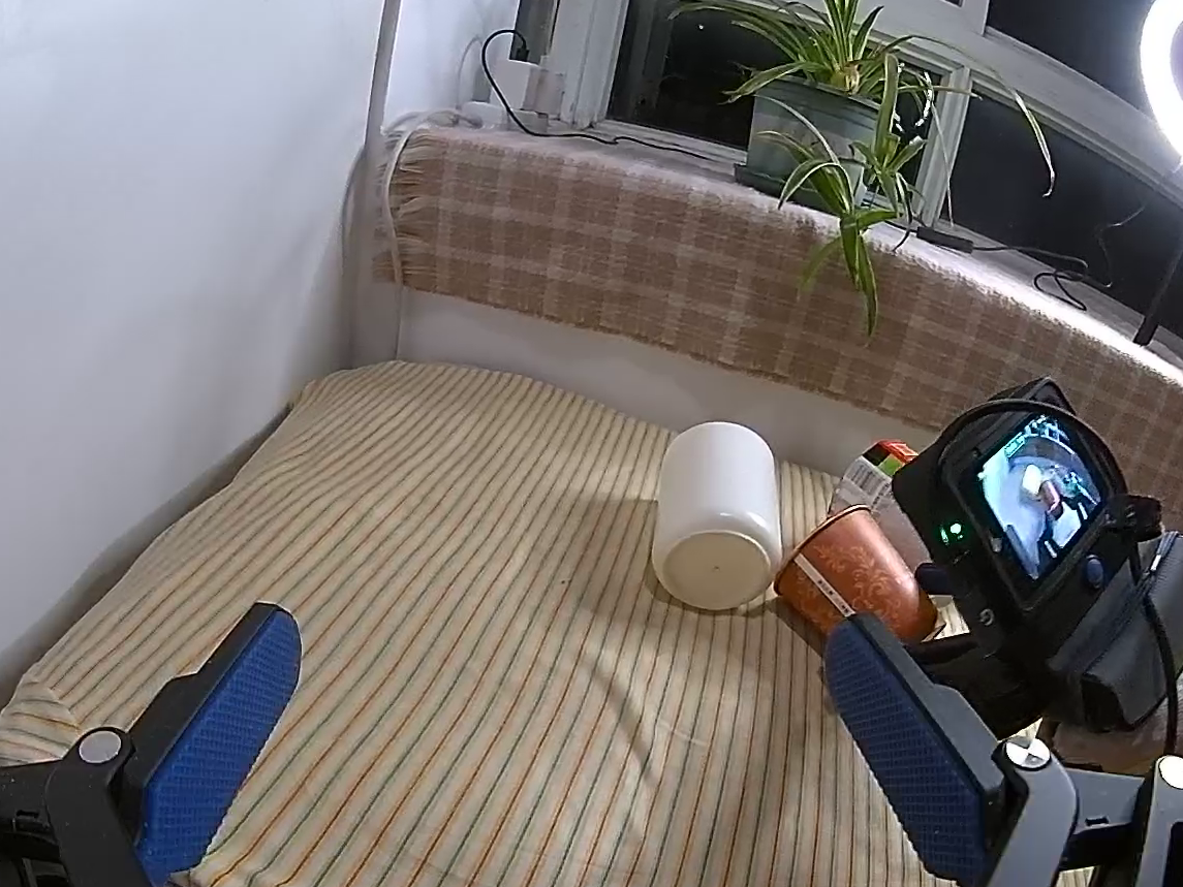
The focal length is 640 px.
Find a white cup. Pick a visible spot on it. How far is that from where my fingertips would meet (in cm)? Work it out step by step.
Where the fingertips would meet: at (554, 599), depth ≈ 13.1 cm
White cup: at (718, 543), depth ≈ 32.3 cm
Forward = object depth − fingertip depth = 32.3 − 13.1 = 19.2 cm
Right of the fingertips ≈ 8.6 cm
Down from the fingertips ≈ 2.3 cm
Total distance = √(forward² + right² + down²) = √(19.2² + 8.6² + 2.3²) = 21.2 cm
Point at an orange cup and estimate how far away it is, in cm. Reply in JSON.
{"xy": [844, 571], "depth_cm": 30.7}
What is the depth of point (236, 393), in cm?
42.4
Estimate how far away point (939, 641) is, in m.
0.21
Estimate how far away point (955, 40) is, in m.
0.87
